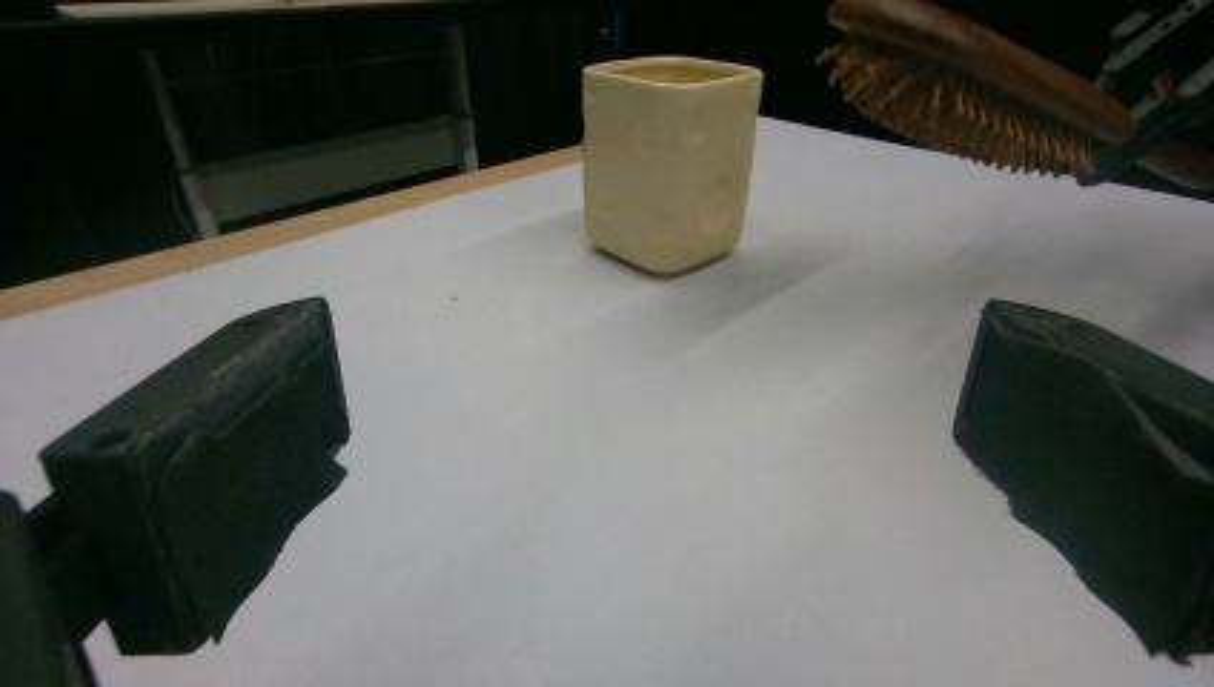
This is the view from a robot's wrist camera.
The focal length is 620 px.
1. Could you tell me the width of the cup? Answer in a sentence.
My estimate is 10.2 cm.
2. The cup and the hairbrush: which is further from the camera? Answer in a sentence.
The farther one is the cup.
